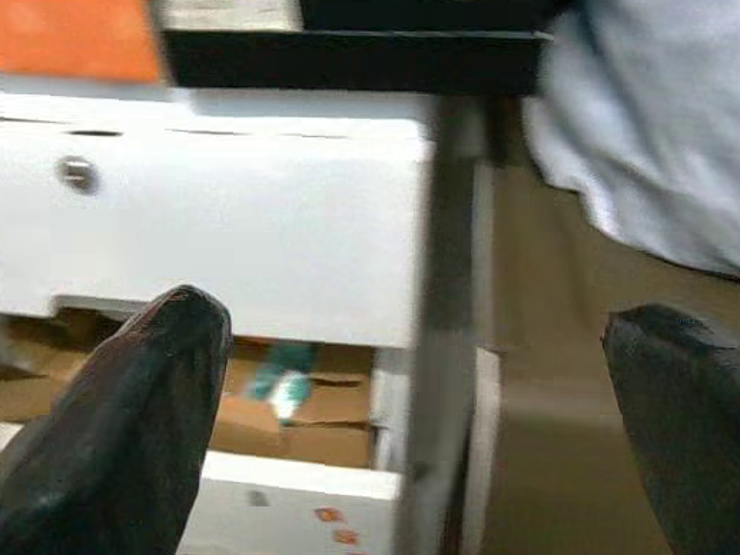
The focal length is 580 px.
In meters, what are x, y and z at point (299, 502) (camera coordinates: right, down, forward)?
(-0.059, 0.190, 0.488)

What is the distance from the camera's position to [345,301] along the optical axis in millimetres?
386

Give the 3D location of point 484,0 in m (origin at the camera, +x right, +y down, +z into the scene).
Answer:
(0.053, -0.127, 0.274)

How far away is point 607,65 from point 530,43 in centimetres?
7.6

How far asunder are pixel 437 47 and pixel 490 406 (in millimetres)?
179

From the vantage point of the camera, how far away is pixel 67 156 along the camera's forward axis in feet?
1.160

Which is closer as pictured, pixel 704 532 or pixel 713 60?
pixel 704 532

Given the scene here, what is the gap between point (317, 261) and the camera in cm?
37.1

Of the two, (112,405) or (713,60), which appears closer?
(112,405)

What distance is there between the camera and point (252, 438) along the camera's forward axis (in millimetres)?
492

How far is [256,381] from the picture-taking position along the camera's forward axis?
51.4cm

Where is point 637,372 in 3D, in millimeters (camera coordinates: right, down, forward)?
(41, 15, 90)

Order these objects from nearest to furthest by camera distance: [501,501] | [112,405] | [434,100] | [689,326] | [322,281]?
[112,405] < [689,326] < [501,501] < [434,100] < [322,281]

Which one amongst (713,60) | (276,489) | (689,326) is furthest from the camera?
(276,489)

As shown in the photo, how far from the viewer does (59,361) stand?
52.4 cm

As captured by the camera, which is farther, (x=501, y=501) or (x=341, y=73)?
(x=341, y=73)

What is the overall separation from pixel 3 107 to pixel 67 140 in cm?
6.1

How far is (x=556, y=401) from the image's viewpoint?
0.208m

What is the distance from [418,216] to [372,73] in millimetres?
85

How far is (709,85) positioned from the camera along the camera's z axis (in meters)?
0.276

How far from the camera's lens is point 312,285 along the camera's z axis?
381 mm

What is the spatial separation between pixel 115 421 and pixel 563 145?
1.123 ft

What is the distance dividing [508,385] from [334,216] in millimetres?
173
